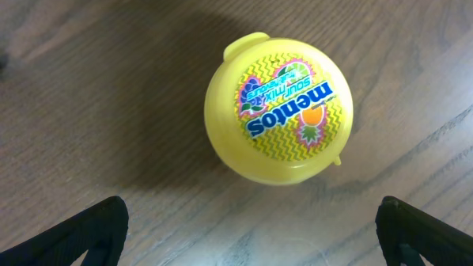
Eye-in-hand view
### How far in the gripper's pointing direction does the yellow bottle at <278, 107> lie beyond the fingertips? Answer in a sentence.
Counting only the direction the gripper points, the yellow bottle at <278, 107> is ahead of the jaw tips by 0.009 m.

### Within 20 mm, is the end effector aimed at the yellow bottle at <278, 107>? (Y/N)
N.

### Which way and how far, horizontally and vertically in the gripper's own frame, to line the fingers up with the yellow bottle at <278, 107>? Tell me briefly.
Move the gripper 0.010 m right and 0.040 m up.

